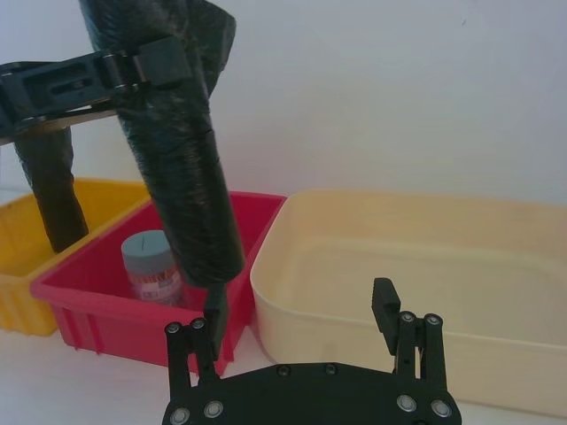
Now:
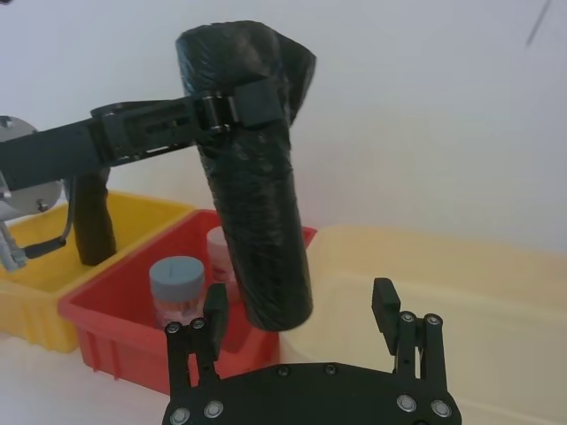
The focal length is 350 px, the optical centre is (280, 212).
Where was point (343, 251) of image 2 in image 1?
[314, 215]
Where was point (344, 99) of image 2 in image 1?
[303, 65]
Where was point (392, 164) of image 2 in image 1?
[356, 126]
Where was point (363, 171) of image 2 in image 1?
[328, 136]
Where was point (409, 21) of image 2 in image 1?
out of view
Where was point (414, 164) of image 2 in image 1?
[376, 125]
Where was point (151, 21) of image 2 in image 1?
out of view
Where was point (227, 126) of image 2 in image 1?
moved
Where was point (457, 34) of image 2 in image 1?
out of view
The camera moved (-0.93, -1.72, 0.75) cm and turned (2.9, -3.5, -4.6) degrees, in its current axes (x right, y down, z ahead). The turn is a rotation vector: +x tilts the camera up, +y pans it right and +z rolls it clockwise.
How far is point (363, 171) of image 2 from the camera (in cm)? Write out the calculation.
In image 1: (328, 136)
Lens distortion: small
Without the rotation = (328, 136) rotated by (-2.9, 3.5, 4.6) degrees = (355, 159)
Disparity in y = 159 − 171 = -12 px
Pixels from centre = 159 − 212 = -53 px
Depth = (focal length × move down − pixels from centre × move ahead) ÷ disparity = (350 × (-1.72) − (-53) × 0.75) ÷ (-12) = (-602 − (-39.75)) ÷ (-12) = -562.25 ÷ (-12) = 46.9 cm
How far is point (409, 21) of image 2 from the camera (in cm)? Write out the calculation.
In image 1: out of view, so can't triangulate
Depth by eye ≈ 36.7 cm
